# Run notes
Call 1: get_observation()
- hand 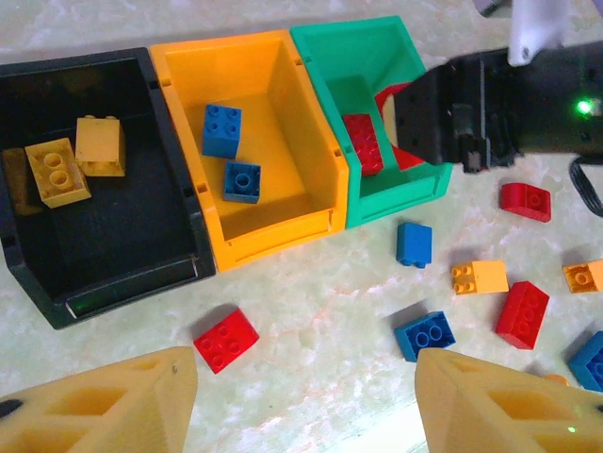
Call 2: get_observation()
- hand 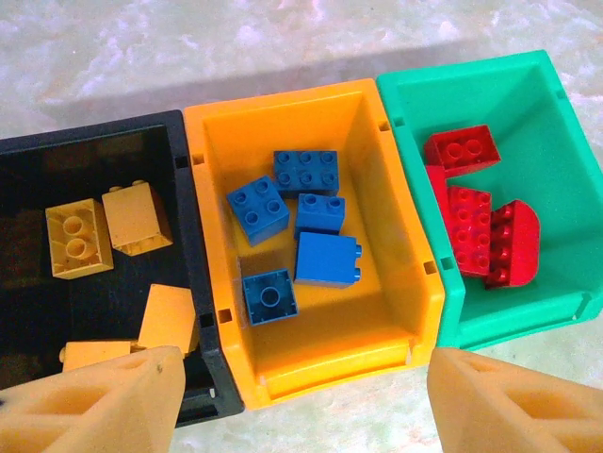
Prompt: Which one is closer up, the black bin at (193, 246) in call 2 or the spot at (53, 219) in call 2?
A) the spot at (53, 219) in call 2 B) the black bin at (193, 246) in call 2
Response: B) the black bin at (193, 246) in call 2

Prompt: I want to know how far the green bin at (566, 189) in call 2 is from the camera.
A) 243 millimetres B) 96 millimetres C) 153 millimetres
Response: A) 243 millimetres

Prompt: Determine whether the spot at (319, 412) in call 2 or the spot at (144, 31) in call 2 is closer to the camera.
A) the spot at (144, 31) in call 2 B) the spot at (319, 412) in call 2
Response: B) the spot at (319, 412) in call 2

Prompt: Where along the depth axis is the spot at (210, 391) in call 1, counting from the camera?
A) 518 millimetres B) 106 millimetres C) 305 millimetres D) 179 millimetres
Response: C) 305 millimetres

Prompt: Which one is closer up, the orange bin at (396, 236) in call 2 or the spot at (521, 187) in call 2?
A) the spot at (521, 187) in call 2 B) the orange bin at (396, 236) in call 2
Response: B) the orange bin at (396, 236) in call 2

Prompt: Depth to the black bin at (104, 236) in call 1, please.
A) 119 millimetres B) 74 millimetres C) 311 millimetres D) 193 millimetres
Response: C) 311 millimetres

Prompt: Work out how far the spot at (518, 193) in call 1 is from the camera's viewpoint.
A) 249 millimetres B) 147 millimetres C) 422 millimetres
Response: C) 422 millimetres

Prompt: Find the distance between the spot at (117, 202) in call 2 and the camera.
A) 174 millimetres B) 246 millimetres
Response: B) 246 millimetres

